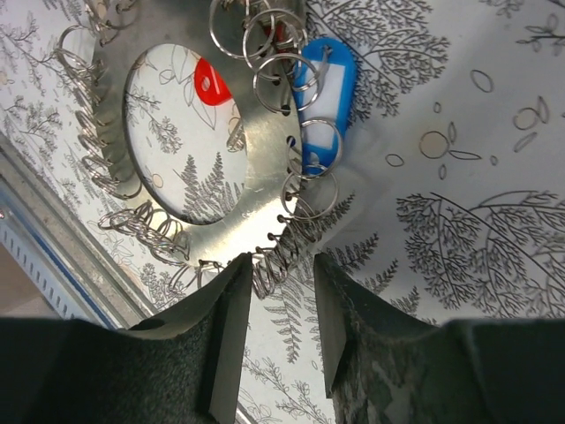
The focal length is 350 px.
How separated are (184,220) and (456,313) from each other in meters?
0.139

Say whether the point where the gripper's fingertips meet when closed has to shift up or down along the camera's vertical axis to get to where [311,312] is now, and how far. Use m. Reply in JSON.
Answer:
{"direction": "down", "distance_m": 0.027}

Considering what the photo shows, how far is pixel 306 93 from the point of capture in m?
0.126

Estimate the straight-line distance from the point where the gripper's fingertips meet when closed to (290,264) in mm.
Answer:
13

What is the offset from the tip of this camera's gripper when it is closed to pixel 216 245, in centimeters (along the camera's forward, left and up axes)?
(2.9, 3.5, 0.4)

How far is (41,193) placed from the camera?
27.2 centimetres

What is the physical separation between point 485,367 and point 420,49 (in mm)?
102

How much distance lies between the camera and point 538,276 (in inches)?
4.33

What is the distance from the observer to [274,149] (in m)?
0.139

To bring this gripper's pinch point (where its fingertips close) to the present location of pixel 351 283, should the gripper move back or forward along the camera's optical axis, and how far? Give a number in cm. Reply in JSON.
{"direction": "back", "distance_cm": 4.3}

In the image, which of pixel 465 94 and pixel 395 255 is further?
pixel 395 255

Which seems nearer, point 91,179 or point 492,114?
point 492,114

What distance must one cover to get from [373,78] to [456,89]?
2.7cm

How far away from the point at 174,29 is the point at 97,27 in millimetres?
58

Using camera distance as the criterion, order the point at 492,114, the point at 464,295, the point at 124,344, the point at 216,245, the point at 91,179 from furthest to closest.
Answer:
1. the point at 91,179
2. the point at 216,245
3. the point at 464,295
4. the point at 492,114
5. the point at 124,344

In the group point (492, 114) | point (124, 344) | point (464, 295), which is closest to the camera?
point (124, 344)

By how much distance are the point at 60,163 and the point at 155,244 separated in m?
0.100

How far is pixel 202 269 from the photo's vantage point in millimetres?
197

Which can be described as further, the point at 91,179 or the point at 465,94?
the point at 91,179

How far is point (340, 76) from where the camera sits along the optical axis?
11.7 centimetres

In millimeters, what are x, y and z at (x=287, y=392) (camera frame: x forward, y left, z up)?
(194, -1, -100)

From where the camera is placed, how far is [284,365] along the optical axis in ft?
0.616

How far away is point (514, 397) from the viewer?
0.030m

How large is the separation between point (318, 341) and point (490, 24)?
14.3 cm

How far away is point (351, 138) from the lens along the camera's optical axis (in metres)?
0.127

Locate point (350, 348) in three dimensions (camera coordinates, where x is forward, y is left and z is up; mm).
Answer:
(78, -15, -30)

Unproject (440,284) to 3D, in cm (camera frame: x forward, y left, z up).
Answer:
(12.8, -5.7, -2.6)
